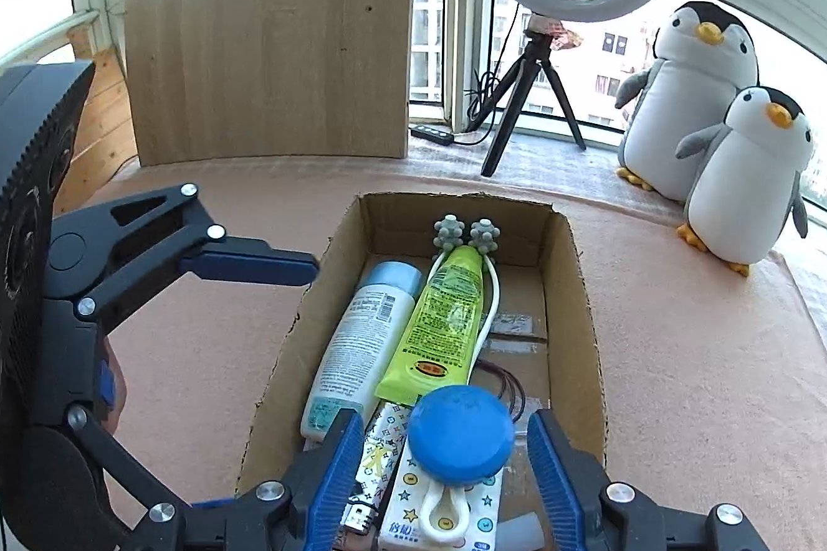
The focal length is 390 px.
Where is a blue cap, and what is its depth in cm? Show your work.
Pixel: (450, 438)
Endpoints: (407, 435), (513, 435)
Size in pixels = 513 - 407 = 106 px
Real size ~ 4.7 cm
Distance from the camera = focal length * real size / size in pixels = 390 * 4.7 / 106 = 17.3 cm
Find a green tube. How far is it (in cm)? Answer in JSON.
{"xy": [433, 354], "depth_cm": 21.2}
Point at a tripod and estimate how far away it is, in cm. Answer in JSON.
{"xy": [533, 59], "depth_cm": 38.4}
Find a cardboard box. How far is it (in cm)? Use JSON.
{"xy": [543, 334], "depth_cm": 27.9}
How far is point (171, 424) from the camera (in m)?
0.227
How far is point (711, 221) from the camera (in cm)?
33.0
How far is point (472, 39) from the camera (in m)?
0.423
